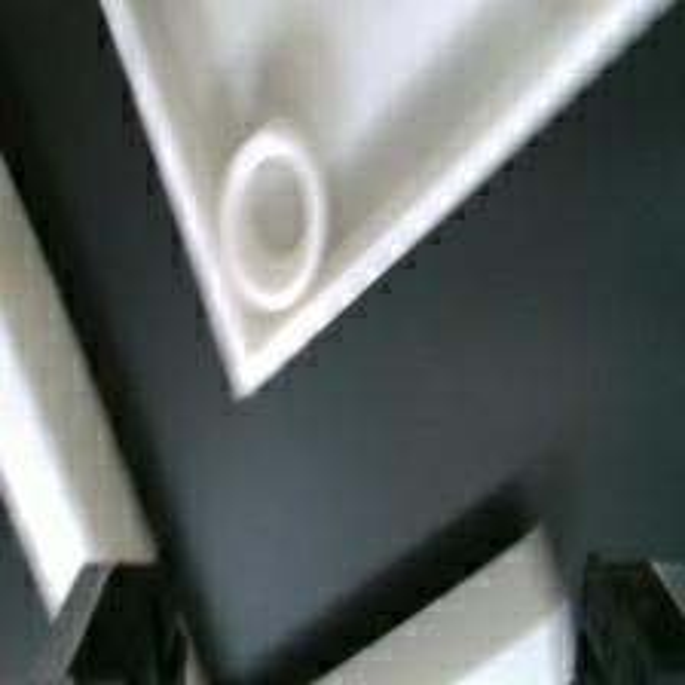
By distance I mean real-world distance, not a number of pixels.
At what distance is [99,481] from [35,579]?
0.182 feet

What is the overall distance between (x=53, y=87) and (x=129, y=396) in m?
0.069

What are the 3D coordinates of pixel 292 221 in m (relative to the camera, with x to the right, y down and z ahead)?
(-0.021, -0.024, 0.182)

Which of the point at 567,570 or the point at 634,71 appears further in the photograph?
the point at 567,570

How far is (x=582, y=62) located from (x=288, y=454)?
0.132 m

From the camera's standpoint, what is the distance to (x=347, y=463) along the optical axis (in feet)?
0.659

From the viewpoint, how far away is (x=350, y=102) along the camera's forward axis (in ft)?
0.572

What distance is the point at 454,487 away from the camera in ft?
0.668

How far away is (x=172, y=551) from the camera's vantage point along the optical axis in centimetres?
20.7

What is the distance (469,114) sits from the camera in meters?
0.176

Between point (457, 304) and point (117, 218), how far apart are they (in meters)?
0.130

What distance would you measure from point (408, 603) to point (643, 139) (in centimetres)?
14.0

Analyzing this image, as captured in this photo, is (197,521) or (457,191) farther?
(197,521)

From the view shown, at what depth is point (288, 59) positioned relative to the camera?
0.171m

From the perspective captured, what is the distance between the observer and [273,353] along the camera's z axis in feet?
0.527

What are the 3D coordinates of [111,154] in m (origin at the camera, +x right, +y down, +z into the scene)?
(-0.086, -0.038, 0.177)

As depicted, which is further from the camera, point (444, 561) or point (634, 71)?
point (444, 561)

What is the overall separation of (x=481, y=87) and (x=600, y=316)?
7.1 centimetres

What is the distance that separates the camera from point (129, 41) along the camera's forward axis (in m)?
0.144

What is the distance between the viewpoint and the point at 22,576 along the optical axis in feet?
0.683

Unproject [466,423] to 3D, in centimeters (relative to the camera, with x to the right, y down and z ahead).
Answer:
(4.9, 2.0, 19.9)
